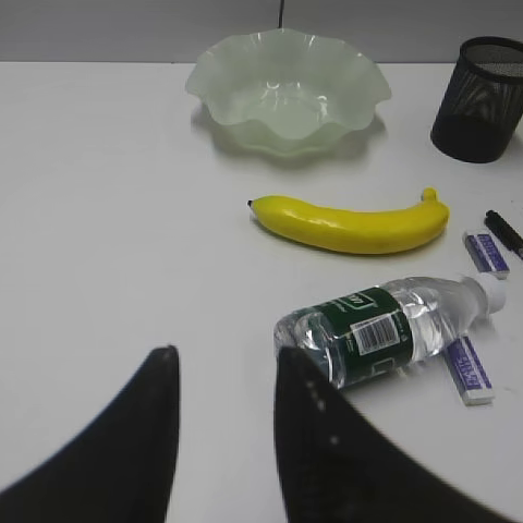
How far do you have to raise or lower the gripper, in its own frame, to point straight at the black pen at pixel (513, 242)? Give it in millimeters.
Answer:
Down by 100 millimeters.
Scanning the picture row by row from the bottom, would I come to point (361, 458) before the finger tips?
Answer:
Yes.
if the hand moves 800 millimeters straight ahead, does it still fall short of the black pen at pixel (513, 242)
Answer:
No.
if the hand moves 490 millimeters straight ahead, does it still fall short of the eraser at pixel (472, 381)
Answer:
No.
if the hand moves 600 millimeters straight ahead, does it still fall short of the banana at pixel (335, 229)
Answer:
No.
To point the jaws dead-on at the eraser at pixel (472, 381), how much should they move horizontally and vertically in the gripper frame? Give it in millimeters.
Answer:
Right by 179 millimeters / down by 157 millimeters.
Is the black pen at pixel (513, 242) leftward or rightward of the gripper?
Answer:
Right.
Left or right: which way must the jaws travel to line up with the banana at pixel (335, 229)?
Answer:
Right.
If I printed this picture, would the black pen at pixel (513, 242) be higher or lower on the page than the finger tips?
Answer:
Higher.
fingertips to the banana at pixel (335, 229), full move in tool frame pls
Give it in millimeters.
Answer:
Right by 99 millimeters / down by 81 millimeters / forward by 331 millimeters.
